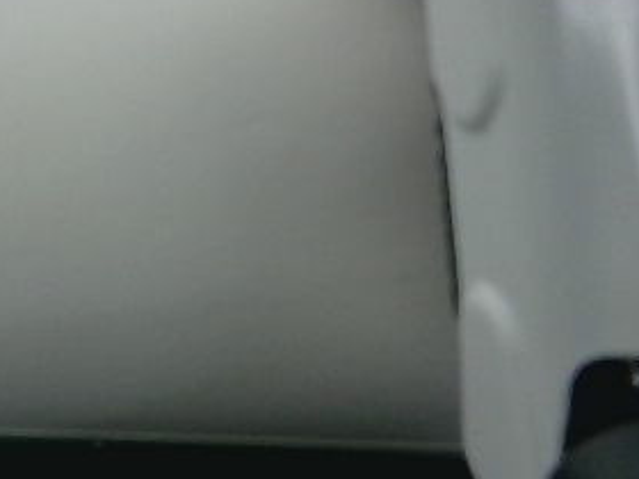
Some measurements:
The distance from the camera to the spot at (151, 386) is 0.111 m.
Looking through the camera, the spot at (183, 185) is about 0.102 m away.
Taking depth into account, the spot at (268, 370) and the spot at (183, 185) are 0.021 m apart.
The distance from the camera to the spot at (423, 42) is 0.098 m.
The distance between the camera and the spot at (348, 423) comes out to 0.111 m.
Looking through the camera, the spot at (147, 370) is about 0.110 m away.
